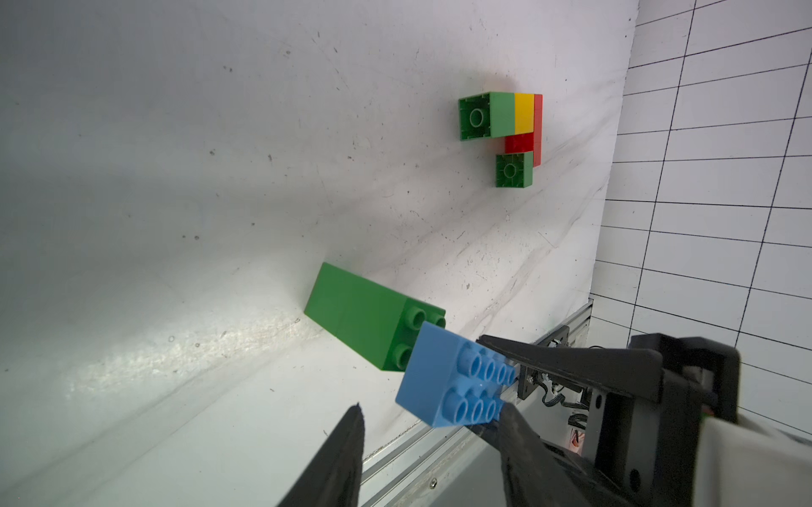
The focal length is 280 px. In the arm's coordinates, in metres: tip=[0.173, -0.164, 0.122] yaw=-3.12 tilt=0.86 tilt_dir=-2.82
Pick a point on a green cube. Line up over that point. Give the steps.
Green cube: pixel (373, 317)
Spot straight below the gripper: (284, 318)
Gap right in the image ~ 0.017 m
Gap up in the image ~ 0.014 m
Image right, in the arm's axes = (cos(yaw), sin(yaw)) = (cos(-3.12), sin(-3.12)) = (-1.000, -0.022)
Image up, in the arm's axes = (-sin(yaw), cos(yaw)) = (0.022, -1.000)
Move = gap right * image right + gap up * image up = 0.017 * (-1.000, -0.022) + 0.014 * (0.022, -1.000) = (-0.017, -0.014) m
New position = tip + move = (0.173, -0.164) + (-0.017, -0.014) = (0.156, -0.178) m
Length of the move = sqrt((-0.017)**2 + (-0.014)**2) = 0.022 m
Lined up before moving (within 0.02 m)? 0.022 >= 0.02, so no
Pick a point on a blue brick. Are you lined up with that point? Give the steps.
Blue brick: pixel (455, 377)
Spot straight below the gripper: (284, 318)
Gap right in the image ~ 0.021 m
Gap up in the image ~ 0.003 m
Image right, in the arm's axes = (cos(yaw), sin(yaw)) = (cos(-3.12), sin(-3.12)) = (-1.000, -0.022)
Image up, in the arm's axes = (-sin(yaw), cos(yaw)) = (0.022, -1.000)
Move = gap right * image right + gap up * image up = 0.021 * (-1.000, -0.022) + 0.003 * (0.022, -1.000) = (-0.021, -0.003) m
New position = tip + move = (0.173, -0.164) + (-0.021, -0.003) = (0.152, -0.167) m
Length of the move = sqrt((-0.021)**2 + (-0.003)**2) = 0.021 m
Lined up (within 0.02 m)? 0.021 >= 0.02, so no
